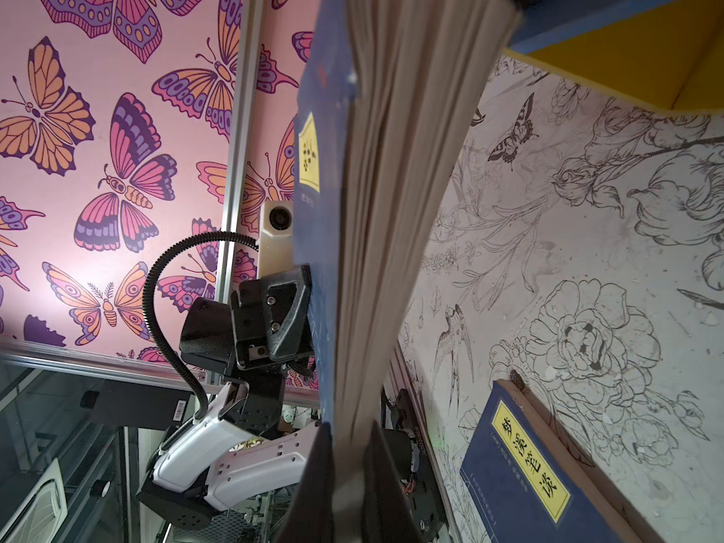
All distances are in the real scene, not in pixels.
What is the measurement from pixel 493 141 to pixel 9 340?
1.110 m

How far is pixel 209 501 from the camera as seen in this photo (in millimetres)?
441

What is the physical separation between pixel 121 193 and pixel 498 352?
707mm

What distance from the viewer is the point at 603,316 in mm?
257

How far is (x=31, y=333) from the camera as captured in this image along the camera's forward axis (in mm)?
685

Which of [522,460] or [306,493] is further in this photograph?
[522,460]

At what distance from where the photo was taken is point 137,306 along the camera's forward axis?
0.682 metres

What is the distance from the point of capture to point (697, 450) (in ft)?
0.630

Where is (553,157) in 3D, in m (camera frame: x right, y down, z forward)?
(0.205, -0.115, 0.337)

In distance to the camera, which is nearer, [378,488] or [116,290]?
[378,488]

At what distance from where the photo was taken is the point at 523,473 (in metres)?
0.284

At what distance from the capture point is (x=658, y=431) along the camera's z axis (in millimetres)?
211

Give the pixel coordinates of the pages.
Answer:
[371,235]

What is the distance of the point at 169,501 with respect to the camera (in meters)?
0.417

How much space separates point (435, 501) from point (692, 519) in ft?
0.929

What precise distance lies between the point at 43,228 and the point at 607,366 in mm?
923

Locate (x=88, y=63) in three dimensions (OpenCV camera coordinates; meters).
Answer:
(-0.464, -0.331, 0.484)

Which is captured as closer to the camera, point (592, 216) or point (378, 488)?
point (378, 488)
